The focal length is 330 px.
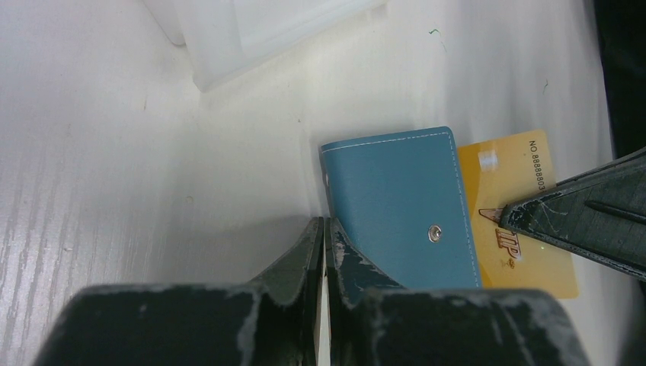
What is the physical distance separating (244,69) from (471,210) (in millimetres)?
131

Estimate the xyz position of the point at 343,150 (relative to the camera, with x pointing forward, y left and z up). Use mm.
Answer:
(149, -7, 15)

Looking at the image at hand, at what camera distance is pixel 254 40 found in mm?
108

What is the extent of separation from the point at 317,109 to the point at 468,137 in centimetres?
11.5

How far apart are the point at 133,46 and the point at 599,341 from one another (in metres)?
0.393

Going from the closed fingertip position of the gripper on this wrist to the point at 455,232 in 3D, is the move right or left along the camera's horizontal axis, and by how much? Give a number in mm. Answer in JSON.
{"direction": "right", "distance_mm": 66}

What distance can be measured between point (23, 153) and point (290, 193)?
0.302 feet

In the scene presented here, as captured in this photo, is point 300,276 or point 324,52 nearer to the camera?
point 300,276

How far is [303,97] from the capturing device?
156 mm

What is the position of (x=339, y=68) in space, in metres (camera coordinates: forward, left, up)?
(0.169, -0.006, 0.059)

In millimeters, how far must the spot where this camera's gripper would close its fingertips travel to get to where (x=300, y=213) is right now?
12

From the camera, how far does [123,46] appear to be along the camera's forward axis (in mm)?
119

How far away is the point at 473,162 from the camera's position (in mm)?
171

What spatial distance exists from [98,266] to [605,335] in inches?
15.07

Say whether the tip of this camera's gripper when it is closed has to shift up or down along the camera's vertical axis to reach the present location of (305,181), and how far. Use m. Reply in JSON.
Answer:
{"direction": "up", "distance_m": 0.020}

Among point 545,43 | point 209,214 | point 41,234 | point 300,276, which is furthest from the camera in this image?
point 545,43

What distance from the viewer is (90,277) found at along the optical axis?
108 millimetres

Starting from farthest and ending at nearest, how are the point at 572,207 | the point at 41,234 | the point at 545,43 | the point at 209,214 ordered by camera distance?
the point at 545,43, the point at 572,207, the point at 209,214, the point at 41,234

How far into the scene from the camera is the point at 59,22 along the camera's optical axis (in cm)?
11.0

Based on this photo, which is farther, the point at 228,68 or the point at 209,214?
the point at 209,214

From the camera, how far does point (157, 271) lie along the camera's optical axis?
118 millimetres

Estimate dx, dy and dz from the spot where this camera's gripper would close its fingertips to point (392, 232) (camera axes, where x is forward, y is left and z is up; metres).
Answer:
(0.005, -0.032, -0.004)

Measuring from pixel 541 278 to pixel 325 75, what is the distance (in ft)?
0.487

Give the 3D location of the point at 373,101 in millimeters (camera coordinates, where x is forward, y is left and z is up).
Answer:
(178, -25, 45)

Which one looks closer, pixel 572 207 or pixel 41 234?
pixel 41 234

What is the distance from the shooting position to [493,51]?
24.3 cm

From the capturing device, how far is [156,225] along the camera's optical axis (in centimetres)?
11.9
